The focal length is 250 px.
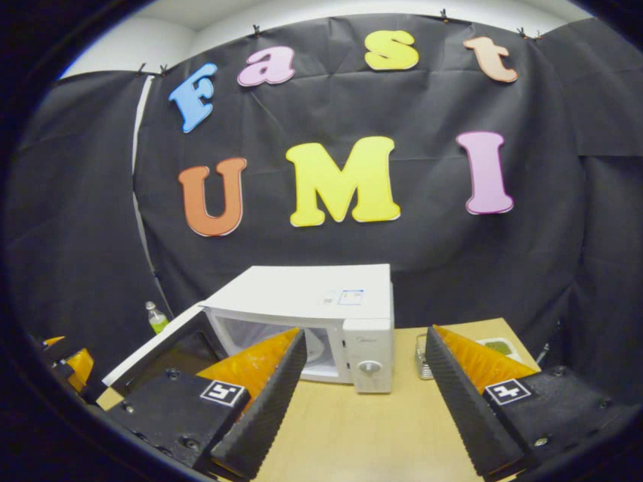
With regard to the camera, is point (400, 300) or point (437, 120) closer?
point (437, 120)

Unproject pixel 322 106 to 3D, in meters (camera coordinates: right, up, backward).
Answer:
(-0.015, 0.517, -0.698)

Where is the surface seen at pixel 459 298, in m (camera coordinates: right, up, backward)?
(0.485, -0.239, -0.730)

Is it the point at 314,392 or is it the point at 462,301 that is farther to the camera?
the point at 462,301

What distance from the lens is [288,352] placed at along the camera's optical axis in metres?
0.117

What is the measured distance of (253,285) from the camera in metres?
0.605

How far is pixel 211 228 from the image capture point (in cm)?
85.9

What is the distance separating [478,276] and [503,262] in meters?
0.109

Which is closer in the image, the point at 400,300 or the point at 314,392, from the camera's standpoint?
the point at 314,392

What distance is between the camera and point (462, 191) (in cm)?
65.4

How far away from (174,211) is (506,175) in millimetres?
1227

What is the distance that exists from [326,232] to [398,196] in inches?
10.72

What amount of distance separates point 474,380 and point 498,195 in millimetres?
777

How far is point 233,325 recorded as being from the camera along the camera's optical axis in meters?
0.523

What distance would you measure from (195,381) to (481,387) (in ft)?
0.384

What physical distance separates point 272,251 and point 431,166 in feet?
2.069

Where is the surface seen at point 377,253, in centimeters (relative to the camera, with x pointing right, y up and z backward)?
(18.5, -4.8, -78.2)

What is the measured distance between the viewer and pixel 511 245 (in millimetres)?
632

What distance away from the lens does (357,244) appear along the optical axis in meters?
0.794

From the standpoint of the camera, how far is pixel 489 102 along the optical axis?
53.2 centimetres

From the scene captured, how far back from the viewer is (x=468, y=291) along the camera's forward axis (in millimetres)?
716
